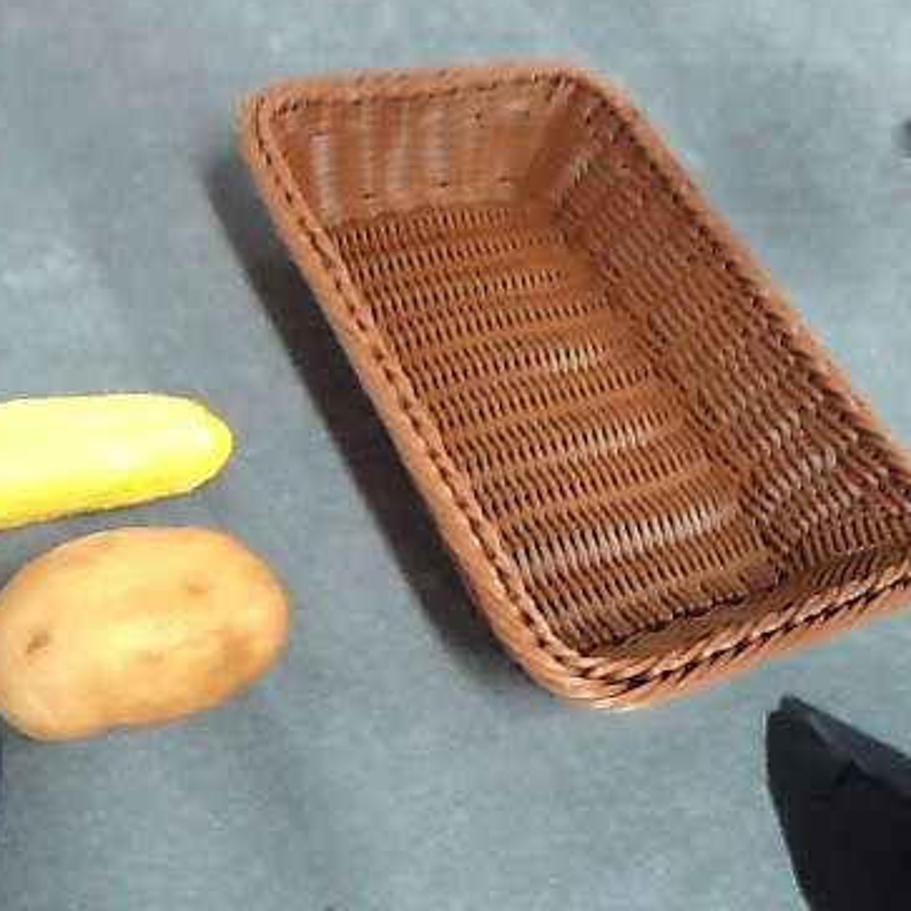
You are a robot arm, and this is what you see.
What is the remaining forward travel for the fingers to reach the potato? Approximately 17.9 centimeters.
what's the side-to-side gap from the fingers to the potato Left by 7.3 centimeters.
